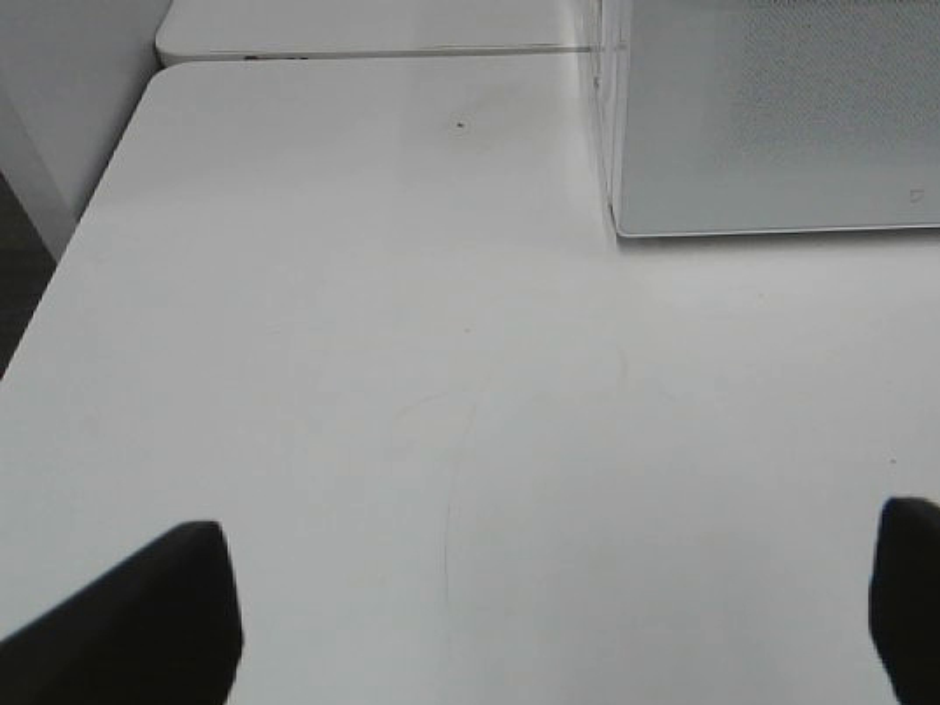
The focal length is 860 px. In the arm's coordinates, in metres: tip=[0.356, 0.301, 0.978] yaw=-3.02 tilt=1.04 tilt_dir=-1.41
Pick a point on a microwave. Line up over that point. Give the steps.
Microwave: pixel (876, 123)
Going straight down, the gripper lands: below the picture
Offset right in the picture: about 0.170 m
Offset up in the picture: about 0.360 m
Picture right, in the arm's axes = (cos(yaw), sin(yaw)) = (cos(-3.02), sin(-3.02)) = (-0.993, -0.121)
Picture up, in the arm's axes = (-sin(yaw), cos(yaw)) = (0.121, -0.993)
Move = offset right * picture right + offset up * picture up = 0.170 * (-0.993, -0.121) + 0.360 * (0.121, -0.993) = (-0.125, -0.378) m
Goal = tip + move = (0.356, 0.301) + (-0.125, -0.378) = (0.231, -0.077) m
Distance to move = sqrt((-0.125)^2 + (-0.378)^2) = 0.398 m
Lined up to begin with (within 0.02 m)? 0.398 >= 0.02, so no
